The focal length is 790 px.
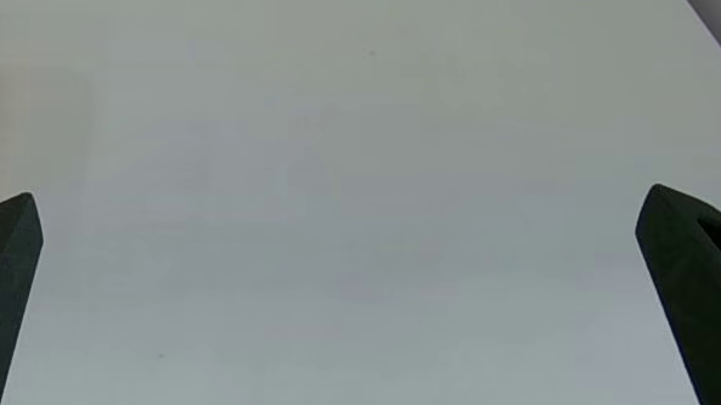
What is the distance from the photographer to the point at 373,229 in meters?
0.408

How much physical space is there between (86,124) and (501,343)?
0.835ft

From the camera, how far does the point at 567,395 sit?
0.352m

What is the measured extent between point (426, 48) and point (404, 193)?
5.89 inches

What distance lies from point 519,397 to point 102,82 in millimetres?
300

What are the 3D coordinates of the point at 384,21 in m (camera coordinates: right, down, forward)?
(0.014, -0.124, 0.565)

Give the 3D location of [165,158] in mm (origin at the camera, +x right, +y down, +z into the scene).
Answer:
(-107, -24, 425)

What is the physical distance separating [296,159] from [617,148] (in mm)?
190

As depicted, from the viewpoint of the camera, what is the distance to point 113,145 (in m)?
0.427

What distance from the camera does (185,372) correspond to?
32.5 centimetres

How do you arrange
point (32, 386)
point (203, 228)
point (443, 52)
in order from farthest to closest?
point (443, 52), point (203, 228), point (32, 386)

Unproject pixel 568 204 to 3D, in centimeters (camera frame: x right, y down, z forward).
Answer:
(10.8, 0.2, 44.6)

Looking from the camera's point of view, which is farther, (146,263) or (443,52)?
(443,52)

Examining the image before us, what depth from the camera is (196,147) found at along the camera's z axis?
43.4 centimetres

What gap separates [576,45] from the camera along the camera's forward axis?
0.574 metres

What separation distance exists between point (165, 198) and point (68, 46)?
160 millimetres

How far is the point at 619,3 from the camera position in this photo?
63.4 cm

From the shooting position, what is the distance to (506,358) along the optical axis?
362mm

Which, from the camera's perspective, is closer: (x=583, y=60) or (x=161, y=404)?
(x=161, y=404)

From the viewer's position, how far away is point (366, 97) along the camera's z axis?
0.492 meters

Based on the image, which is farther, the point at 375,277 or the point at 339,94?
the point at 339,94

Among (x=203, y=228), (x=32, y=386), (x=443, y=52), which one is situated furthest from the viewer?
(x=443, y=52)

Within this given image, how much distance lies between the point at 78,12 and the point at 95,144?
146 millimetres
